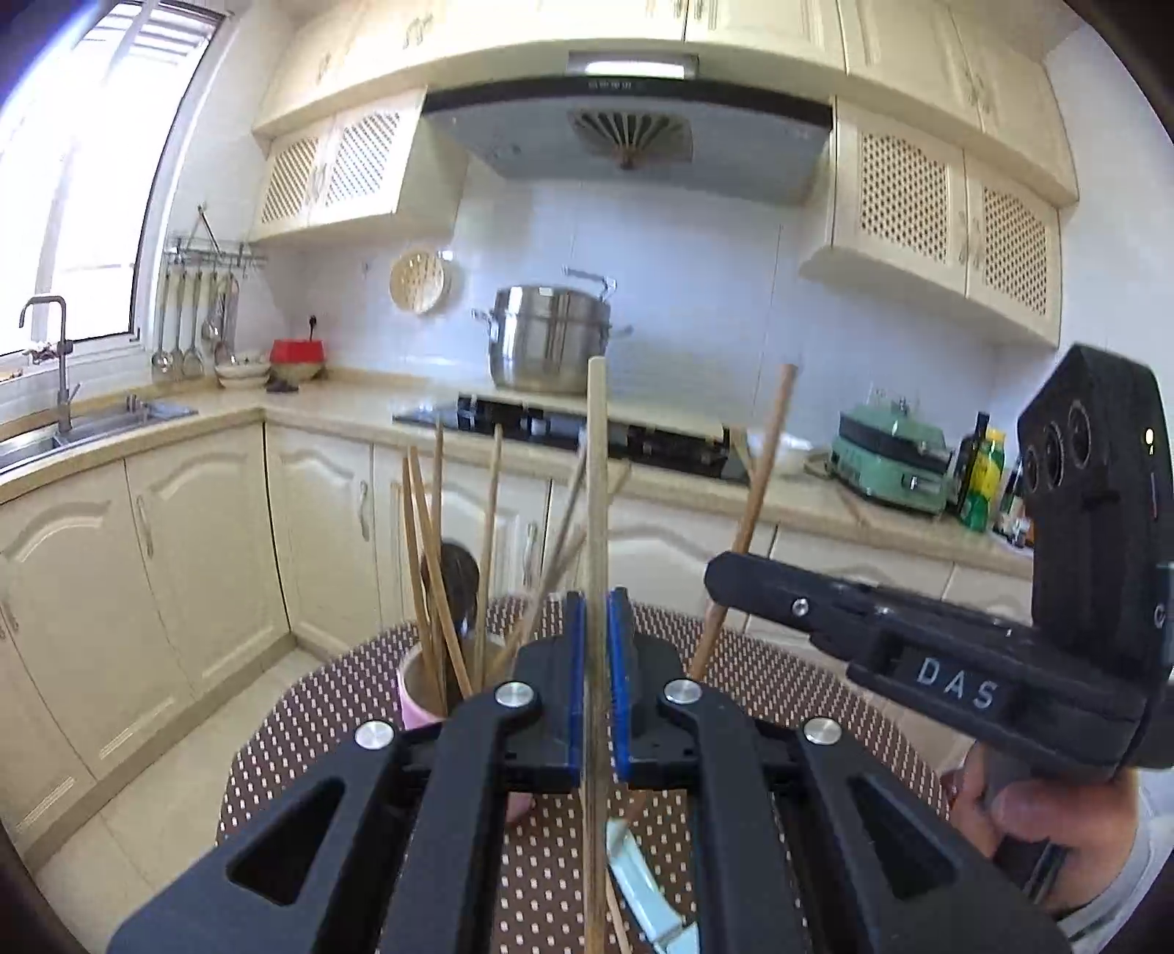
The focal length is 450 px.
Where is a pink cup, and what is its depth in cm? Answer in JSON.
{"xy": [413, 677], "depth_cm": 22.3}
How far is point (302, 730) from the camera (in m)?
0.247
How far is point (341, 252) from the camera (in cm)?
130.0
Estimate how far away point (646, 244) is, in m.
1.107
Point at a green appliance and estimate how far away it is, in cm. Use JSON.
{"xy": [894, 459], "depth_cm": 73.5}
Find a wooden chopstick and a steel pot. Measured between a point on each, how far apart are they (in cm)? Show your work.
Wooden chopstick: pixel (483, 610), depth ≈ 24.5 cm
Steel pot: pixel (544, 332), depth ≈ 89.5 cm
Offset in the image plane ≈ 39.7 cm
Depth offset = 89.5 - 24.5 = 65.0 cm
Total distance = sqrt(offset in the image plane^2 + depth offset^2) = sqrt(39.7^2 + 65.0^2) = 76.2 cm
